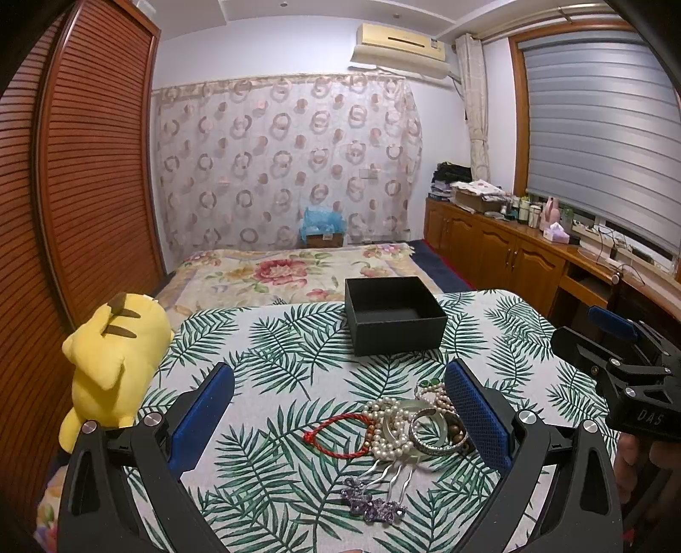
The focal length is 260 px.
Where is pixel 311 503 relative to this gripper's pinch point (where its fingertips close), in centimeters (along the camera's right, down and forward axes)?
(-2.6, 15.2, 4.0)

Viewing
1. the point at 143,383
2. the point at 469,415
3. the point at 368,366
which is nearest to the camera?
the point at 469,415

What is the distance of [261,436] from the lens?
9.20 inches

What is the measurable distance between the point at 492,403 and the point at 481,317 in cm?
40.7

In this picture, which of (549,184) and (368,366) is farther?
(549,184)

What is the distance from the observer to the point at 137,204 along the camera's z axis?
2.922 feet

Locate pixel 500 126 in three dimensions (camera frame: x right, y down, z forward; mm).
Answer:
(1357, -1386, 1596)

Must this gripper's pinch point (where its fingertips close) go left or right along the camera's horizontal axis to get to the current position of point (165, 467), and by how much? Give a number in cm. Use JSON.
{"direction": "left", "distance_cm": 4.4}

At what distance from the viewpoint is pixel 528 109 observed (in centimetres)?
127.7

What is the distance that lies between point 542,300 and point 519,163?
3.798 feet

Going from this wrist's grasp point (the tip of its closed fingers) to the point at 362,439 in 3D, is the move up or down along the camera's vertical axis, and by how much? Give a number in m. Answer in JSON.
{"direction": "down", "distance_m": 0.118}

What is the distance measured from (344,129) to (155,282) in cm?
180.7

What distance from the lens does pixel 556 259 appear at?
1.034m

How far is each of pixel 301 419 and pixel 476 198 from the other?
189.5cm

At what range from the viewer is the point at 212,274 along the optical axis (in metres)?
1.189

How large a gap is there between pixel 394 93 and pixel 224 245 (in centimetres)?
200.8

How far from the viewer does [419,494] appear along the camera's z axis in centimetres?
17.6

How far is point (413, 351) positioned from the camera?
1.161 ft

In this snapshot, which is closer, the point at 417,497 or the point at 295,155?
the point at 417,497

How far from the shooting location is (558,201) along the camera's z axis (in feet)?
3.950

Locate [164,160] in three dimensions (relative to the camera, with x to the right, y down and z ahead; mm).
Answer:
(-1481, -1090, 1638)

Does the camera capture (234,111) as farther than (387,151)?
No

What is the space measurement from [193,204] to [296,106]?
3.886 feet

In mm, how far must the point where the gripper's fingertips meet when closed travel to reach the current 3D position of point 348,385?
190

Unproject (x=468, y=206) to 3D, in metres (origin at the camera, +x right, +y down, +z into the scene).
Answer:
(0.975, -0.631, 1.763)

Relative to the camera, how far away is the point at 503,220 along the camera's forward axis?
1.510 m

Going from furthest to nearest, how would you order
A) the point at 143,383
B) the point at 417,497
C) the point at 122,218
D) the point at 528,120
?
the point at 528,120
the point at 122,218
the point at 143,383
the point at 417,497
